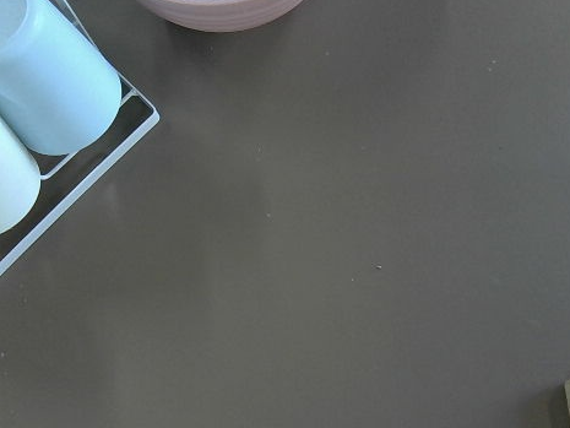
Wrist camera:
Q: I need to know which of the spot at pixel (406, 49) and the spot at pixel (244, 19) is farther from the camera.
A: the spot at pixel (406, 49)
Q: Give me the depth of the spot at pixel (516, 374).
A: 404 millimeters
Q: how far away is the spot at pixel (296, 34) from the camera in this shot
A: 464 millimeters
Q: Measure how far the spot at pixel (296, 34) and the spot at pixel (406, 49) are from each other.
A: 87 millimeters
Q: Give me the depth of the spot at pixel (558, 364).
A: 405 millimeters
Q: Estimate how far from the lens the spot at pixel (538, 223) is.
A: 428 millimeters
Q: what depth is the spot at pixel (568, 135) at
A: 443 millimeters
